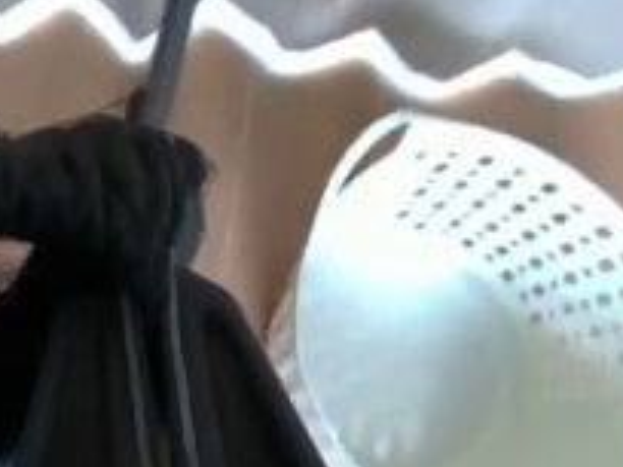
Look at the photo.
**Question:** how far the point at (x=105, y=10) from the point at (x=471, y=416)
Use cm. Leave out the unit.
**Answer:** 67.2

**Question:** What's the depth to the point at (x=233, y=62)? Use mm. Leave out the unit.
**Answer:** 1310

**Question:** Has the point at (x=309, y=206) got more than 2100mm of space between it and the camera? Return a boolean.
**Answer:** False

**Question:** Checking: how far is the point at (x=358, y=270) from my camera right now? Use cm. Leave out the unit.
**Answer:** 120.7

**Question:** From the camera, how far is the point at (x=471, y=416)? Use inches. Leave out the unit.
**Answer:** 47.6

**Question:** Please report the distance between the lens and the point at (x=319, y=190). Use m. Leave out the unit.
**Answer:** 1.299

